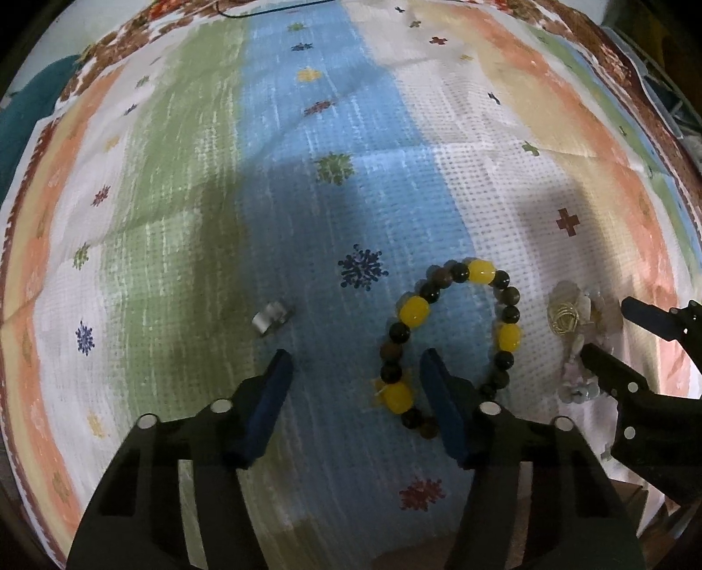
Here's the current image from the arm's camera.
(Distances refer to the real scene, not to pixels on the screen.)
The segment joining the spot at (323, 517) and the spot at (540, 347) has a length of 14.0 cm.
Subtracting the depth of the spot at (540, 347) from that of the spot at (232, 84) gives 4.0 cm.
Between the spot at (323, 517) and the spot at (465, 83), the one closer to the camera is the spot at (323, 517).
